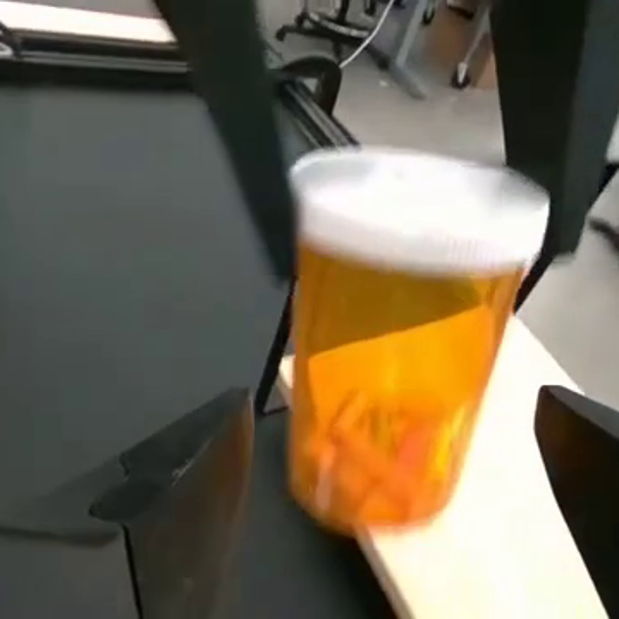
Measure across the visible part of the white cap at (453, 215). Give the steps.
Actual span ≈ 3.9 cm
Endpoints: (298, 197), (544, 227)
Apparent span = √((544 - 298)² + (227 - 197)²) = 248 px
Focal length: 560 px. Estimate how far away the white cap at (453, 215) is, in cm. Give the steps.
Distance = focal length × actual span / apparent span = 560 × 3.9 / 248 = 8.8 cm
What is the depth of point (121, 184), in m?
0.46
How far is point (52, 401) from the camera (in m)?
0.31
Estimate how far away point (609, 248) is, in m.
2.71
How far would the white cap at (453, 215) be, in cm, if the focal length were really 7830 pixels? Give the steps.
Distance = focal length × actual span / apparent span = 7830 × 3.9 / 248 = 123.1 cm
